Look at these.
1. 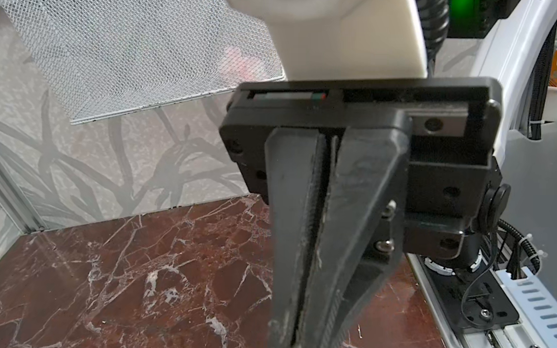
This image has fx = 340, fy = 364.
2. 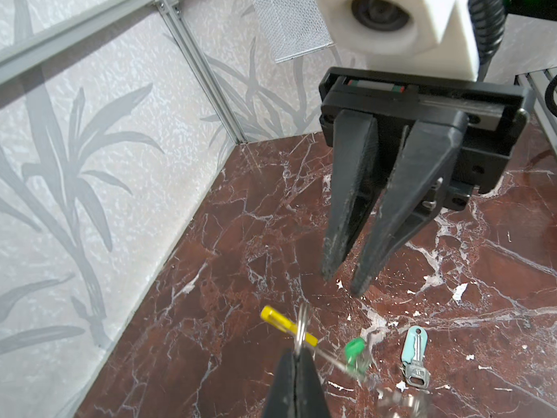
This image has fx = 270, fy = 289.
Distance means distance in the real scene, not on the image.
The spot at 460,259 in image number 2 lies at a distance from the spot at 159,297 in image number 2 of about 53 centimeters.
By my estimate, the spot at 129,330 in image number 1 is 44 centimeters from the camera.
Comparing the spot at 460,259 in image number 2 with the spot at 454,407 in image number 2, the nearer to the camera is the spot at 454,407 in image number 2.
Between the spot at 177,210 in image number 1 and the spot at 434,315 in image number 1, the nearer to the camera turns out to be the spot at 434,315 in image number 1.
